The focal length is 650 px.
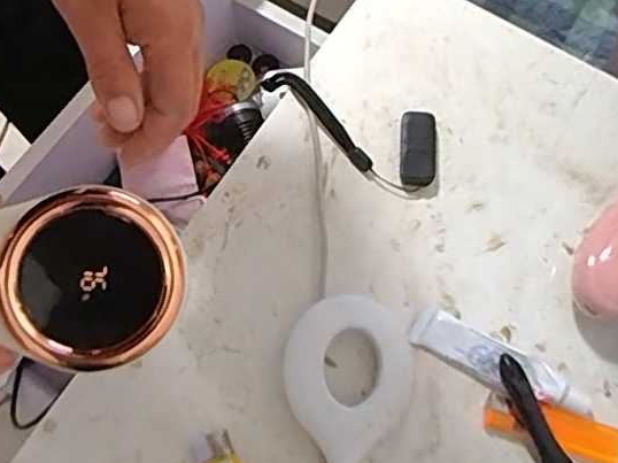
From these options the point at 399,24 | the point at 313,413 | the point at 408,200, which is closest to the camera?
the point at 313,413

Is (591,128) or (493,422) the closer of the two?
(493,422)

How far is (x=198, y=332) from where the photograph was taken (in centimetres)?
41.8

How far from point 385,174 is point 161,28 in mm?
218

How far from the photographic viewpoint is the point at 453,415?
40.8 centimetres

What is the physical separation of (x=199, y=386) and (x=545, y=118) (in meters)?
0.310

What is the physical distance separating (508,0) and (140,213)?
44.3 centimetres

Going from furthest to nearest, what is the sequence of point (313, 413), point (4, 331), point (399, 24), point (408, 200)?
point (399, 24) → point (408, 200) → point (313, 413) → point (4, 331)

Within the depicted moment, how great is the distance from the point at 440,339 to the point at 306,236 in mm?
110

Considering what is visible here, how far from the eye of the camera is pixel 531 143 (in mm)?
473

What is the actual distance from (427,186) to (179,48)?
0.743ft

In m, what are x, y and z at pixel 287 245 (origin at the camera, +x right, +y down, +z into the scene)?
(-0.014, 0.009, 0.438)

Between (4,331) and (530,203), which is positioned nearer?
(4,331)

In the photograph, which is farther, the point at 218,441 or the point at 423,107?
the point at 423,107

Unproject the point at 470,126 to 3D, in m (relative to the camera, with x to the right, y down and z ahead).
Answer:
(0.117, -0.076, 0.475)

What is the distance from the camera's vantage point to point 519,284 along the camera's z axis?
438 mm

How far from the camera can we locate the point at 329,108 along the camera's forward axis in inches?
18.54

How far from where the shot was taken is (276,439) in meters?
0.398

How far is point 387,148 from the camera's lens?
1.536 feet

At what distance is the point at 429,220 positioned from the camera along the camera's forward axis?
17.76 inches

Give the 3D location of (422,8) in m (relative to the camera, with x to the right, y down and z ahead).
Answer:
(0.088, -0.173, 0.509)

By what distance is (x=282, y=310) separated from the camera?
0.424m

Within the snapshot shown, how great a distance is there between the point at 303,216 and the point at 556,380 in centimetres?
19.1
